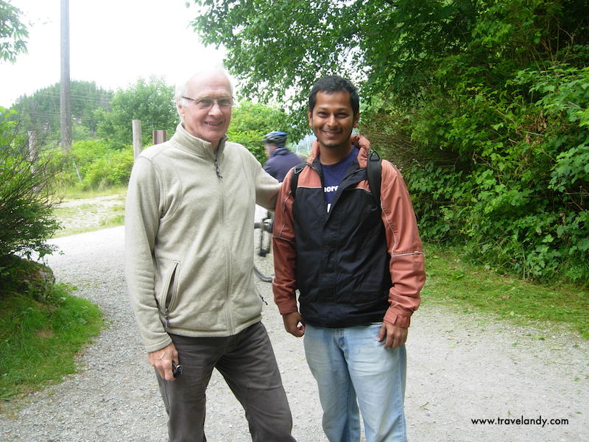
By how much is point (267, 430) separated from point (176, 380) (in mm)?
505

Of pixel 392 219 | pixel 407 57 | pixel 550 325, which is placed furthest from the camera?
pixel 407 57

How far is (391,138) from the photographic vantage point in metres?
10.5

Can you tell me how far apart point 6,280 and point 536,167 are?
21.5 ft

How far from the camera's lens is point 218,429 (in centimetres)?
366

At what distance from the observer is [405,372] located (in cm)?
245

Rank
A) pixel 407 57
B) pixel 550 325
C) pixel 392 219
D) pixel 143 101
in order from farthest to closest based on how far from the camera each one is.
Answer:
pixel 143 101 > pixel 407 57 > pixel 550 325 > pixel 392 219

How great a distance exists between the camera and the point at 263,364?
254 cm

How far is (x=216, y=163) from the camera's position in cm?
244

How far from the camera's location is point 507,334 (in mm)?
5465

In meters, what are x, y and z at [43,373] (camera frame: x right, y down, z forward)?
(-2.14, 1.29, 4.55)

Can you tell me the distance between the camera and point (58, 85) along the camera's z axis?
5506cm

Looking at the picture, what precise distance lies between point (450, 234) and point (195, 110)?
7919 millimetres

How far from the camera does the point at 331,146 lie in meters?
2.43

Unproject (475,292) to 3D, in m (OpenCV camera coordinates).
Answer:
(2.39, 0.94, 7.08)

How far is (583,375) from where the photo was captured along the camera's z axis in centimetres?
441

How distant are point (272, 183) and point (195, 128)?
0.56m

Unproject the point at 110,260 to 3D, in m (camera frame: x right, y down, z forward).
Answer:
(-3.27, 0.70, 9.48)

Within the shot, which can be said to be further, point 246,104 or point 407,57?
point 246,104

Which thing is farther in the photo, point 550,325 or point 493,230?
point 493,230

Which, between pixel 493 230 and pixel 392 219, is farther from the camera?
pixel 493 230

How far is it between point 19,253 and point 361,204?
5.11 meters

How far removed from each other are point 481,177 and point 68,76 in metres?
17.3
